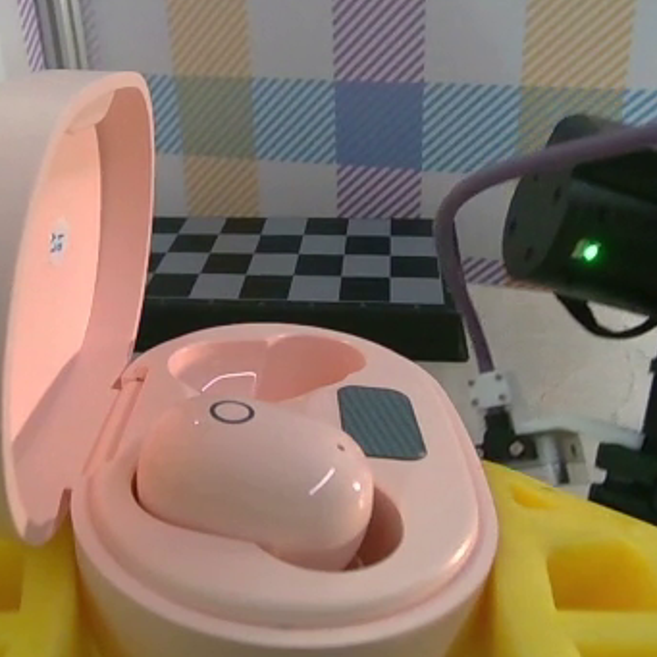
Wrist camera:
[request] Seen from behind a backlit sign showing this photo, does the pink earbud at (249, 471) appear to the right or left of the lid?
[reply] left
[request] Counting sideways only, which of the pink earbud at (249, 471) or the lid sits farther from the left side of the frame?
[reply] the pink earbud
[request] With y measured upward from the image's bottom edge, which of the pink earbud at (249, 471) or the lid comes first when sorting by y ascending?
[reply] the pink earbud
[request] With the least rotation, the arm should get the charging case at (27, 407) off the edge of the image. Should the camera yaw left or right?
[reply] right
